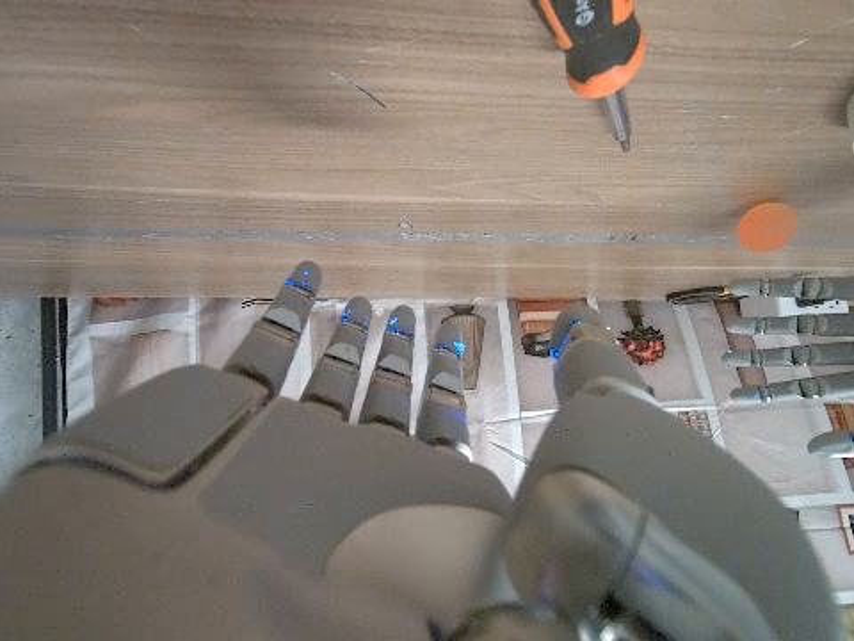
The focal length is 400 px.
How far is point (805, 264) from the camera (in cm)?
57.9
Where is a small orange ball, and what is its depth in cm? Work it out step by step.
Position in the image: (767, 225)
Opposite edges: (766, 202), (766, 251)
Apparent span = 251 - 202 = 49 px
Actual span ~ 4.4 cm
Distance = focal length * actual span / apparent span = 400 * 4.4 / 49 = 35.9 cm
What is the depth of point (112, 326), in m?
0.638
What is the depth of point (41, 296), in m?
0.600
